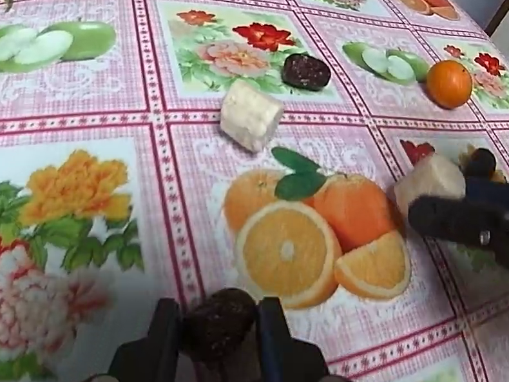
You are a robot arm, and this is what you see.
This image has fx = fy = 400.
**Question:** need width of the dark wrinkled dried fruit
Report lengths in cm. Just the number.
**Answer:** 1.9

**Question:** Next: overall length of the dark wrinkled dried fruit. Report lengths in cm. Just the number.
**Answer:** 2.7

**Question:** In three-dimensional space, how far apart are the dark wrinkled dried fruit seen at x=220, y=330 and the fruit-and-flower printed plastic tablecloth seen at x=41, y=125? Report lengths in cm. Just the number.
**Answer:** 11.7

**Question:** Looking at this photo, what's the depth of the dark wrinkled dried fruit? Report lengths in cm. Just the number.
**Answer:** 11.6

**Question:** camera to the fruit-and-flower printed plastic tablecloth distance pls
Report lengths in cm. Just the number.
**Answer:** 16.2

